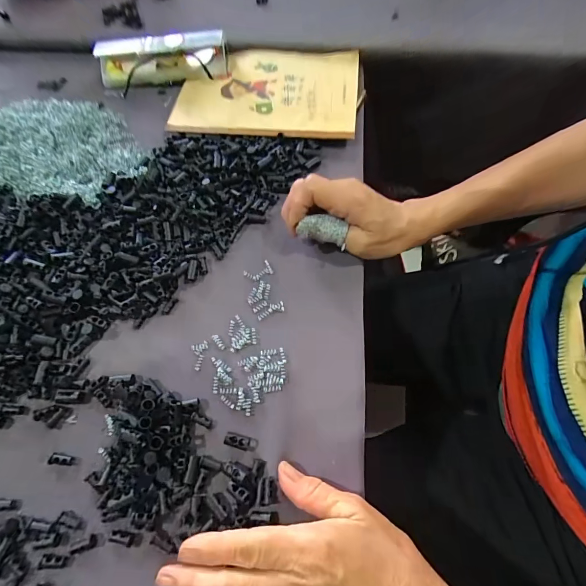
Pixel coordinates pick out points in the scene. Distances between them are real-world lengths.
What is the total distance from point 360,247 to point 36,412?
28.8 cm

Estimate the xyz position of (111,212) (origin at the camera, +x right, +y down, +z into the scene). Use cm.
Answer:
(-17.2, -7.7, 34.3)

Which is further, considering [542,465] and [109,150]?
[109,150]

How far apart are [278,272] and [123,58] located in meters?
0.345

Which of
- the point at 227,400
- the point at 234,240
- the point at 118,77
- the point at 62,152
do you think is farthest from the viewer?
the point at 118,77

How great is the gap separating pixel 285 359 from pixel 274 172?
0.196 m

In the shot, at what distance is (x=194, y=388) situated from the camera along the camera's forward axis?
28.5 cm

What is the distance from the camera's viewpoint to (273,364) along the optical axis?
29.0 centimetres

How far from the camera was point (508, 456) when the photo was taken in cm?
36.3

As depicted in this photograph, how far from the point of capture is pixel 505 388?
370mm

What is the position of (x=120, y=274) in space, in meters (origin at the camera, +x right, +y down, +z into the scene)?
(-0.151, -0.016, 0.317)

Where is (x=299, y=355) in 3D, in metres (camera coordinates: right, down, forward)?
(0.005, 0.050, 0.293)

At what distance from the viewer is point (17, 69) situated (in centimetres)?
46.4

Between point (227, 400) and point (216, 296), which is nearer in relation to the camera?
point (227, 400)

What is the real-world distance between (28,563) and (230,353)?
18.8 cm

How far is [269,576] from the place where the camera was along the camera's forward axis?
204 mm

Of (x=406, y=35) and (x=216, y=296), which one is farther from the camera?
(x=406, y=35)

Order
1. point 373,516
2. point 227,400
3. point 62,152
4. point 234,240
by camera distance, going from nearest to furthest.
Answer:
point 373,516, point 227,400, point 234,240, point 62,152

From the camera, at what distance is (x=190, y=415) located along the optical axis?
0.894 feet

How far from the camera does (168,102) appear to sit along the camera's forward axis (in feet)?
1.429

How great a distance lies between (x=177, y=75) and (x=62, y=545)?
47.9cm

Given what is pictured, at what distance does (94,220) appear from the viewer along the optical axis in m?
0.343

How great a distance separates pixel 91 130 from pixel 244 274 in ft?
0.849
